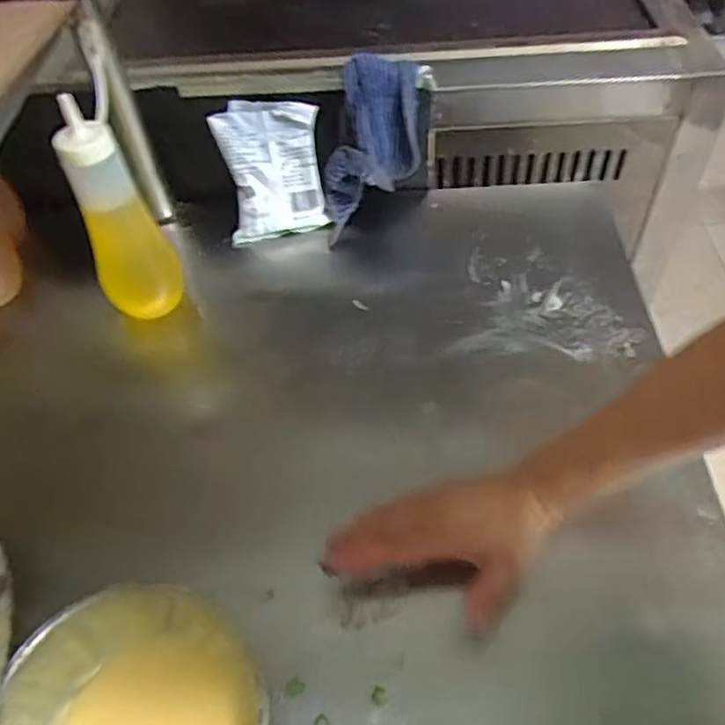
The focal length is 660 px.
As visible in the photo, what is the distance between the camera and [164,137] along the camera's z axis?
29.18 inches

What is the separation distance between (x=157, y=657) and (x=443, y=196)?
1.915ft

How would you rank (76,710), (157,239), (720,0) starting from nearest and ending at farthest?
1. (76,710)
2. (157,239)
3. (720,0)

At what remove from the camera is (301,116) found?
69.6cm

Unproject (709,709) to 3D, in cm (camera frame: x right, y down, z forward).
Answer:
(23.8, 23.8, 44.9)

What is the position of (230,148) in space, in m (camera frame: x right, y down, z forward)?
(-0.144, -0.235, 0.717)

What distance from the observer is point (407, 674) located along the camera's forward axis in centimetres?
45.2

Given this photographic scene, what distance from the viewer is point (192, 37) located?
1256 mm

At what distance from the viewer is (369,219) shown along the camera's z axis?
0.801 m

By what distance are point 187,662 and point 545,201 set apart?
0.675 meters

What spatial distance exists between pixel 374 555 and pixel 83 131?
414 mm

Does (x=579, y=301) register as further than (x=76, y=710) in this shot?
Yes

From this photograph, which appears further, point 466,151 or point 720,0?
point 720,0

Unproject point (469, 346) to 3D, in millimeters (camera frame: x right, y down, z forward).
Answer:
(104, -16, 639)

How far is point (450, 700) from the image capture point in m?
0.442

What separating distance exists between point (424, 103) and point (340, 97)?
0.528 feet

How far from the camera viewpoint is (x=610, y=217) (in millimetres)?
899

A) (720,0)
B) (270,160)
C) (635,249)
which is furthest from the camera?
(720,0)

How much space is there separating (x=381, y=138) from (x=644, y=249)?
47.8 centimetres

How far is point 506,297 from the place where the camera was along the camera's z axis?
0.668 m

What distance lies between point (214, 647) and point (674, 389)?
0.352 meters

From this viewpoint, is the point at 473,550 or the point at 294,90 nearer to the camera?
the point at 473,550

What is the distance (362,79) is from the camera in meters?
0.668
